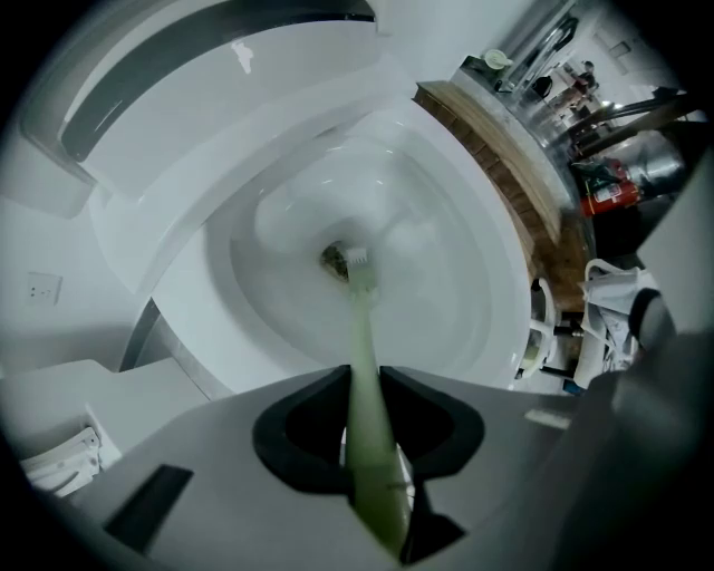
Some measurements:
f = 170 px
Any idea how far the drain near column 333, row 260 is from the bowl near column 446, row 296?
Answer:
about 256 millimetres
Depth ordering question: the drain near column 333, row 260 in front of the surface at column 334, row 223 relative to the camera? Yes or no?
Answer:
no
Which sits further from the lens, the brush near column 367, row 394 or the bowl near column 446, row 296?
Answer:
the bowl
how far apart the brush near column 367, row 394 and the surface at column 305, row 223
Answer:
about 281 millimetres
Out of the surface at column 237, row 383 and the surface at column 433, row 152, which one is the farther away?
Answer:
the surface at column 433, row 152
